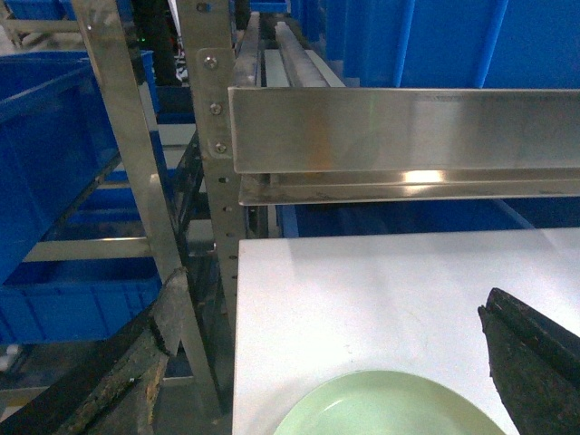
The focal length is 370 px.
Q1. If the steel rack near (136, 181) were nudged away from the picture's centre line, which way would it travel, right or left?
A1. left

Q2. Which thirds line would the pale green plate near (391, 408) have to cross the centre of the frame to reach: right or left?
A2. left

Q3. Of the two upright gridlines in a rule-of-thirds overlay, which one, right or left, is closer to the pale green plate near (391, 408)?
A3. right

